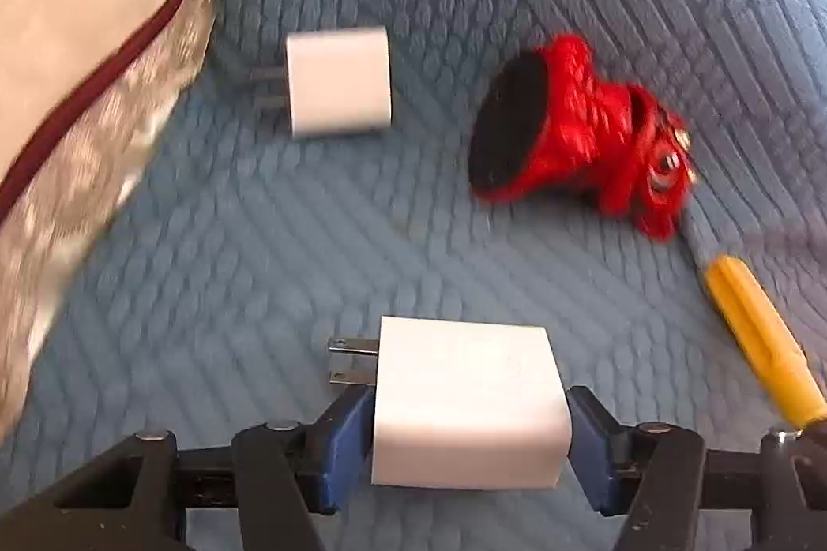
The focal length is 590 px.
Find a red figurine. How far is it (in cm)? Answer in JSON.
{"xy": [590, 137], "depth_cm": 20.5}
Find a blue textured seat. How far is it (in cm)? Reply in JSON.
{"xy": [234, 256], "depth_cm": 18.8}
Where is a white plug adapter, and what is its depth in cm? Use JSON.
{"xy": [464, 398], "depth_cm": 13.1}
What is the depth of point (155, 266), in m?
0.18
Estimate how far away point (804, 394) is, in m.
0.18
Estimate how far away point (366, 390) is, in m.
0.13
